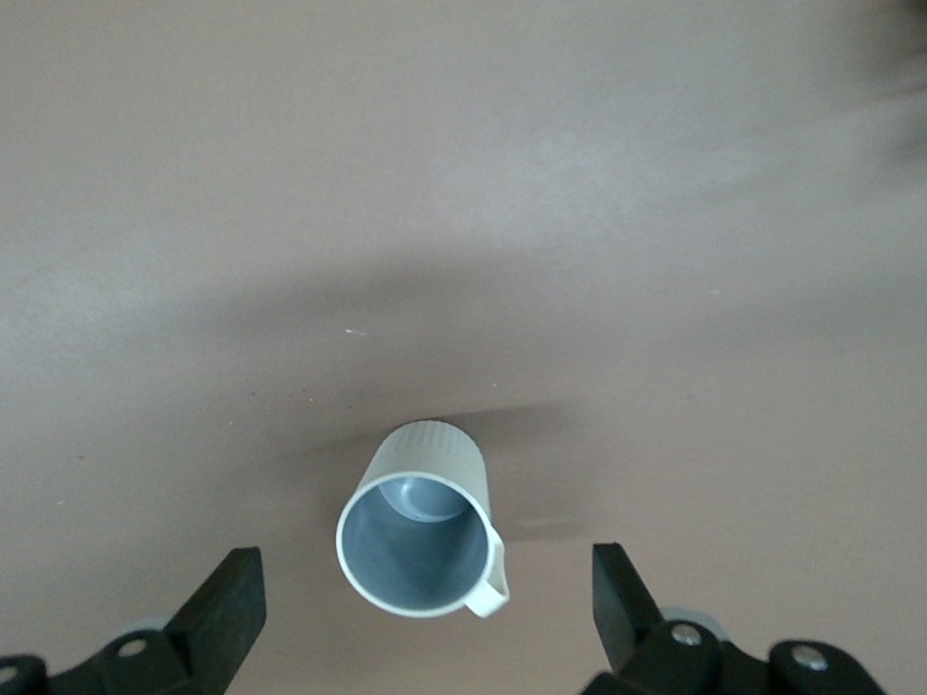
In gripper-forward terms, how far away is the cup seen at (422, 537) from the tips in cm? Use a full sentence.
Answer: Moving straight along its axis, the tool tip reaches the level of the cup seen at (422, 537) after 19.8 centimeters.
Find the left/right offset of the cup seen at (422, 537) relative to the tips of the gripper. Report lengths in cm. Use a full sentence.
Answer: I need to move sideways to line up with the cup seen at (422, 537), and the move is 1.7 centimeters left.
